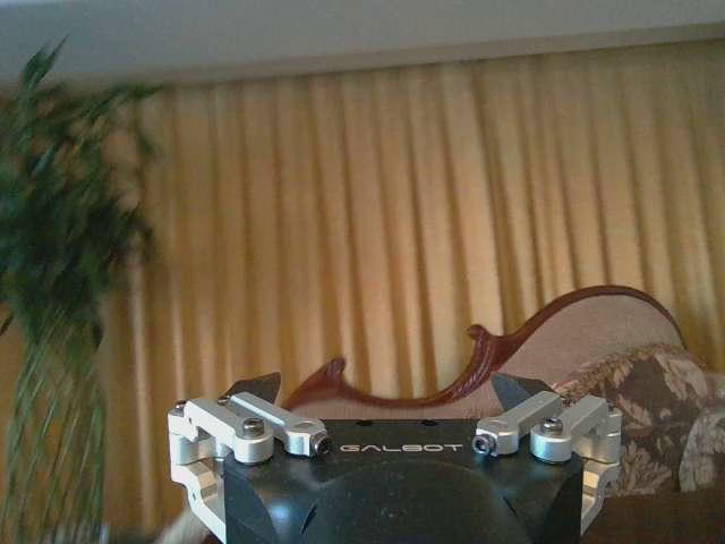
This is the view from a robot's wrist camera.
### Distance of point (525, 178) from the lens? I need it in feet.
7.8 feet.

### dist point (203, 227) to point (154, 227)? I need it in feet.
0.8 feet.

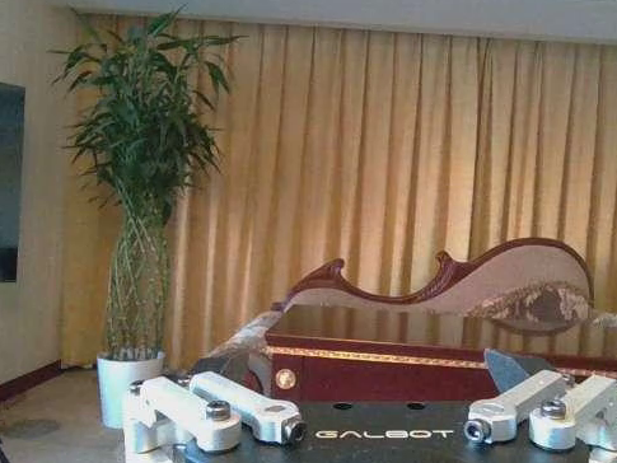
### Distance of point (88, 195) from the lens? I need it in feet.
10.9 feet.

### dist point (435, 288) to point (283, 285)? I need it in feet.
3.4 feet.

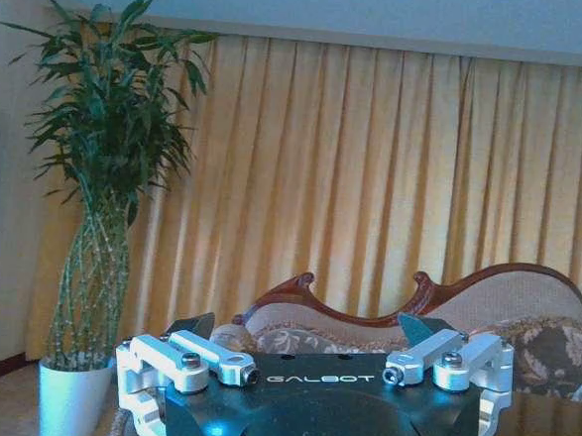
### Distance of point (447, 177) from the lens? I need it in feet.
7.9 feet.

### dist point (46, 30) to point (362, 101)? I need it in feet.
6.5 feet.

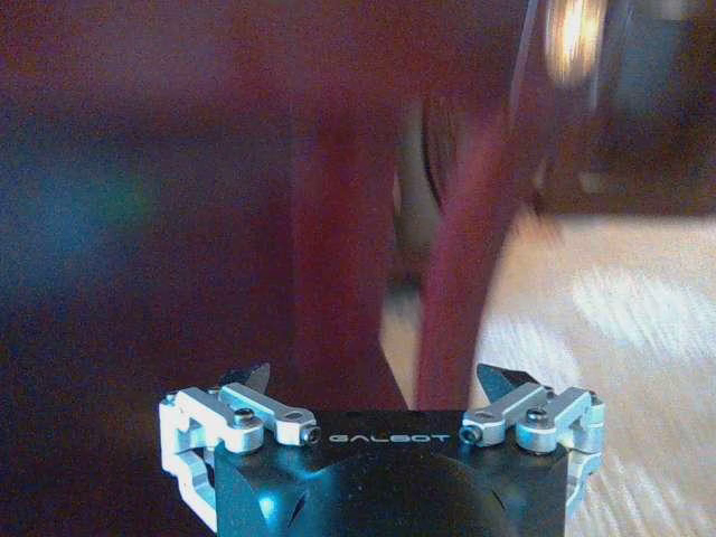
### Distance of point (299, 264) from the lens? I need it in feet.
2.6 feet.

